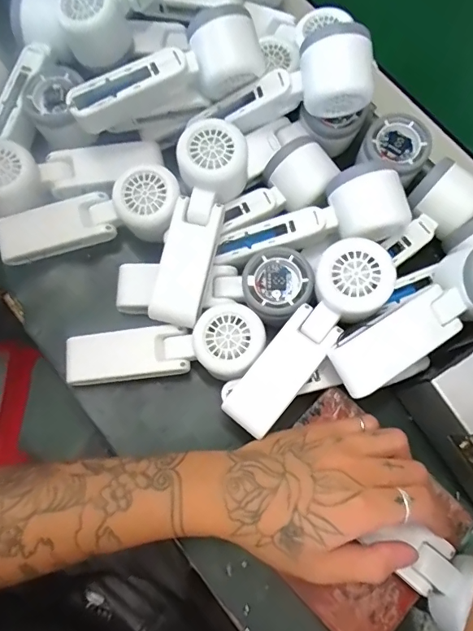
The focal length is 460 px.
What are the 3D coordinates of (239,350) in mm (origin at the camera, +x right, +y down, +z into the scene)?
(2, 27, 358)

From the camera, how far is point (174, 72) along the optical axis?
381 mm

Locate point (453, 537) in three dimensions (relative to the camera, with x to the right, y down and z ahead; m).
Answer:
(0.150, 0.154, 0.319)

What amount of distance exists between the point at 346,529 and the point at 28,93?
447 millimetres

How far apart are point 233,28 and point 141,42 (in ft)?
0.396

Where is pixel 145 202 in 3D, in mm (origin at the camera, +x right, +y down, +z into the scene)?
(-75, -94, 385)

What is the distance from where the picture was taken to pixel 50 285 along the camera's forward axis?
0.413 m

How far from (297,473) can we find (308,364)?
8.0 centimetres

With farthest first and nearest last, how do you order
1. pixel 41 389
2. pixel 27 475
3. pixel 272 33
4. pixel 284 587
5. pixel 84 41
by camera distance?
pixel 41 389 → pixel 272 33 → pixel 84 41 → pixel 284 587 → pixel 27 475

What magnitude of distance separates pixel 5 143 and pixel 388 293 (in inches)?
13.81

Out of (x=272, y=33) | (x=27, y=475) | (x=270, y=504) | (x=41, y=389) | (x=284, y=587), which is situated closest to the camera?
(x=270, y=504)

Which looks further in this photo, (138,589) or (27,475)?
(138,589)

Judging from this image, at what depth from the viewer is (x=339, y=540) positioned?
11.04 inches

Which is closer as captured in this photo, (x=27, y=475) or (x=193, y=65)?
(x=27, y=475)

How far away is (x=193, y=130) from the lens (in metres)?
0.372

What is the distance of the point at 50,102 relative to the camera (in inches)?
16.58

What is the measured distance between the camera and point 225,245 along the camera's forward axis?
1.285 feet

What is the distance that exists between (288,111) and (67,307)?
0.266m

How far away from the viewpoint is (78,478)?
31.8 centimetres

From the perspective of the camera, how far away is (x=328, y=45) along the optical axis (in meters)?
0.363

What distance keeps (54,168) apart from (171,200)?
0.122 metres

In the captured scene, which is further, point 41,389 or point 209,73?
point 41,389

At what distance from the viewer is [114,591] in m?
0.467
